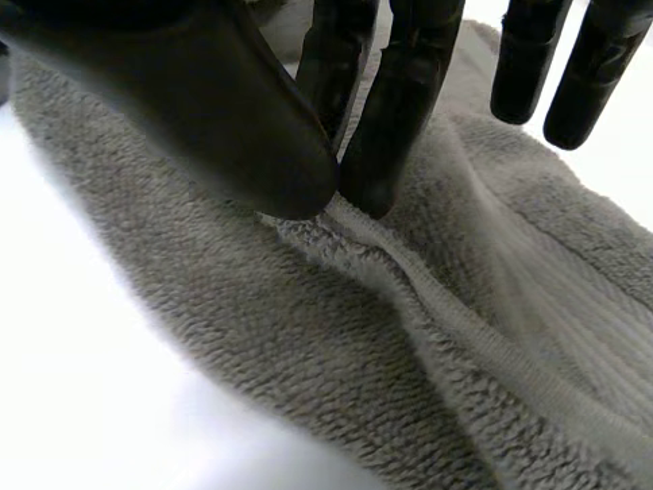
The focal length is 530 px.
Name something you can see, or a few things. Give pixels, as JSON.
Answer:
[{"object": "towel", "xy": [537, 347]}]

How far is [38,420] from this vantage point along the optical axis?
226 mm

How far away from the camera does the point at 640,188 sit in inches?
15.72

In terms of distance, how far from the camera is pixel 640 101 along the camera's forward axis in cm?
47.1

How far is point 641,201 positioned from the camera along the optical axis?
1.284ft
